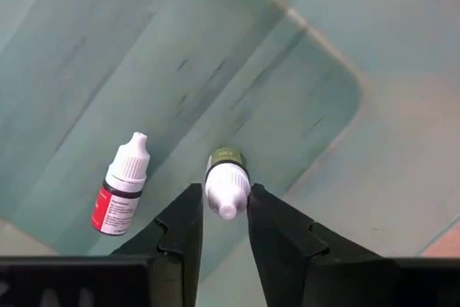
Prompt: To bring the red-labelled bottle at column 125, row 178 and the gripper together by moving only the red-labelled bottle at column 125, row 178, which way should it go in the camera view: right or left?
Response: right

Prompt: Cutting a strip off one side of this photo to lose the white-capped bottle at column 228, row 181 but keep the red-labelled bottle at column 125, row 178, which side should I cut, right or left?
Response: right

